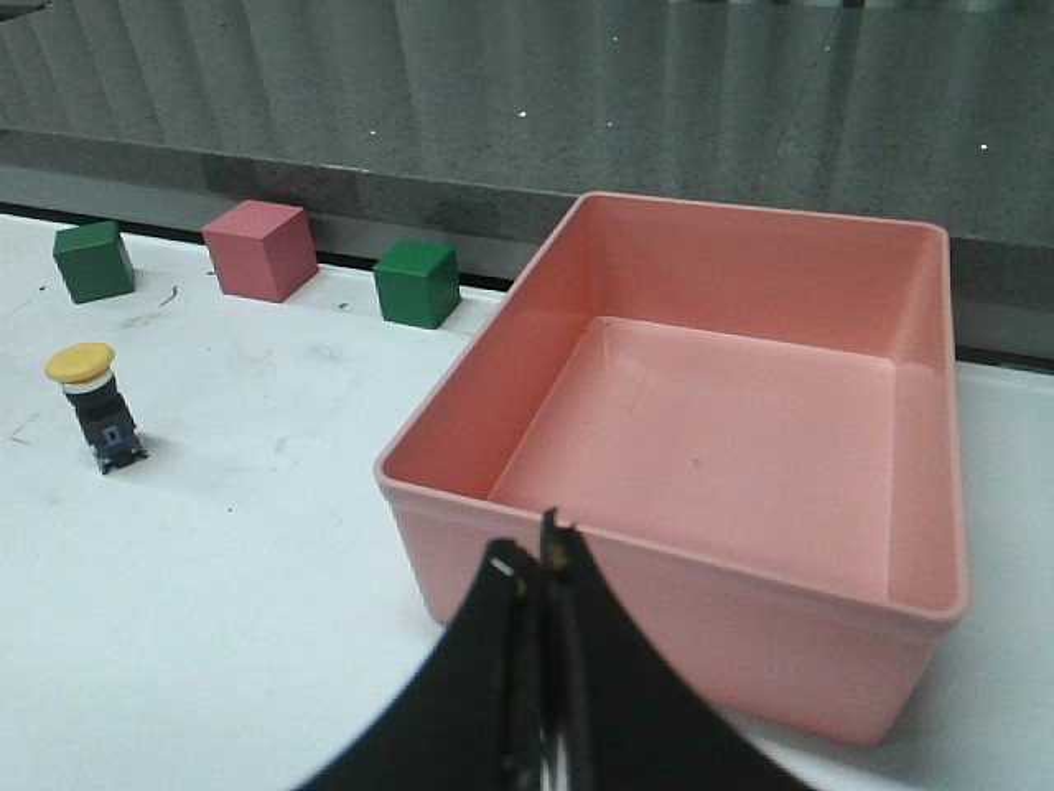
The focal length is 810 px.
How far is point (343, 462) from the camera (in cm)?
52.1
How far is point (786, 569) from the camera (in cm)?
42.9
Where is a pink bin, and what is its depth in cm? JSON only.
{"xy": [715, 379], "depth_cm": 56.0}
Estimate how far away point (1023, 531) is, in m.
0.443
